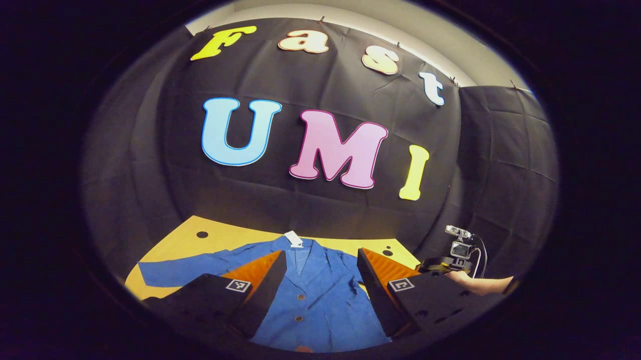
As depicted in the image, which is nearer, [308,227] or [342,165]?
[342,165]

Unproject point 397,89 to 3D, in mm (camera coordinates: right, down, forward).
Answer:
(404, -555, 629)

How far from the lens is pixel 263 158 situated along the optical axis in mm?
619

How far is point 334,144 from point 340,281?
0.60m

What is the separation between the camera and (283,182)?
2.181ft

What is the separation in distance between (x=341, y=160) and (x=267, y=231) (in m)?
0.52

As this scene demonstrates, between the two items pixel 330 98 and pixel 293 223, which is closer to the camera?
pixel 330 98

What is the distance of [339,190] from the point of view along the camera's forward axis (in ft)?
2.31

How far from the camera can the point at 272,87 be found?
540mm

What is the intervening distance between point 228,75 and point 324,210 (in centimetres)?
86.2

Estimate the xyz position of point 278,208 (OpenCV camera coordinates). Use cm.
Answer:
(-19.0, 12.8, 69.4)

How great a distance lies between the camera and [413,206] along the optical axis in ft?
2.53

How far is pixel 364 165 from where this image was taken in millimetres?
675

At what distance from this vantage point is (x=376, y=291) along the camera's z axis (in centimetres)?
7.5

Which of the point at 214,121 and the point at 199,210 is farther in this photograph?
the point at 199,210

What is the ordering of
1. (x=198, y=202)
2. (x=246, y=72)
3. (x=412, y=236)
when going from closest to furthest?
1. (x=246, y=72)
2. (x=198, y=202)
3. (x=412, y=236)

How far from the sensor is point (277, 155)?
0.63 metres

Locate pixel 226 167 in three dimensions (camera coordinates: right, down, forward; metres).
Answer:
(-0.403, -0.077, 0.596)

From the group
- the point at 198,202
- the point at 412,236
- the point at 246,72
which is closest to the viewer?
the point at 246,72

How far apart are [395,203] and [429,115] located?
609 millimetres

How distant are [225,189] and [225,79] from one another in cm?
58.2

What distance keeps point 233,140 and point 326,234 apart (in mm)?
665

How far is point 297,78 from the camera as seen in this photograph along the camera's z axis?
1.796 feet
